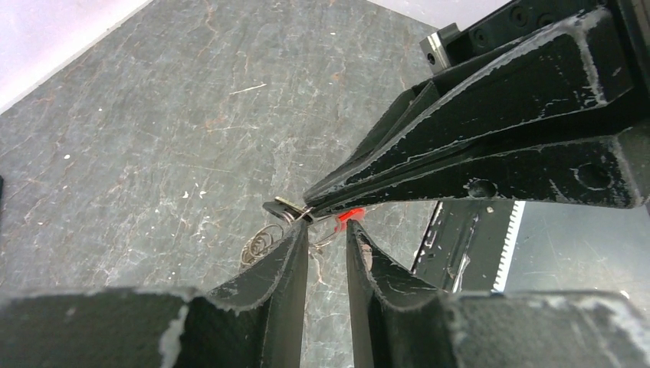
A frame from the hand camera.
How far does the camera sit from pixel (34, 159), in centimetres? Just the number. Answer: 50.5
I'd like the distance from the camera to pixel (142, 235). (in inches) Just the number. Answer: 18.4
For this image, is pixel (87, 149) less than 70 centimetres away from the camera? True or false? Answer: true
